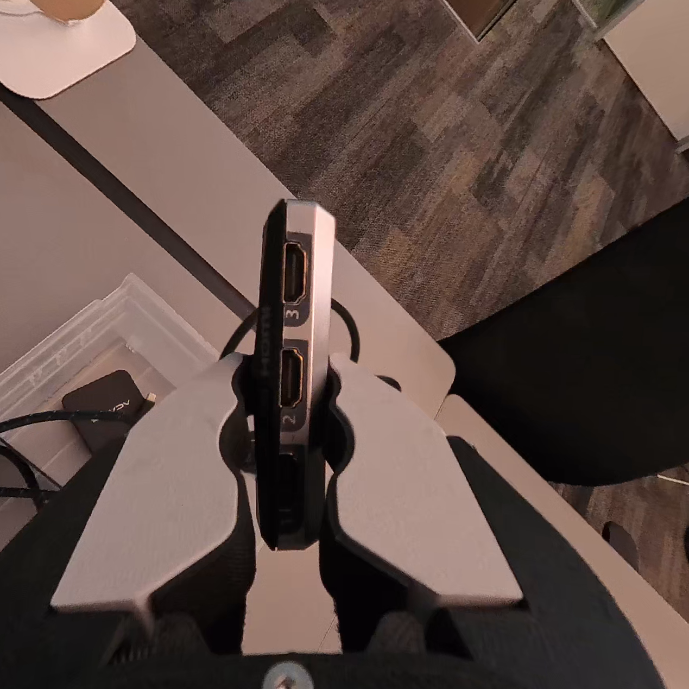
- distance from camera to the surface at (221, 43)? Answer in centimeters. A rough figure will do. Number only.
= 153
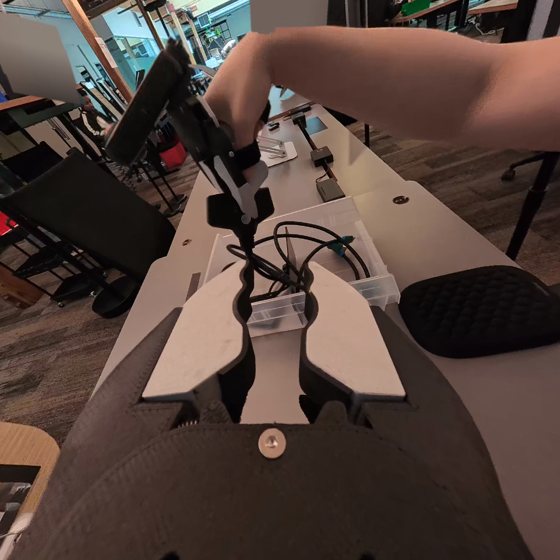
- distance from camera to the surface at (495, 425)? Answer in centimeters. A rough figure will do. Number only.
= 25
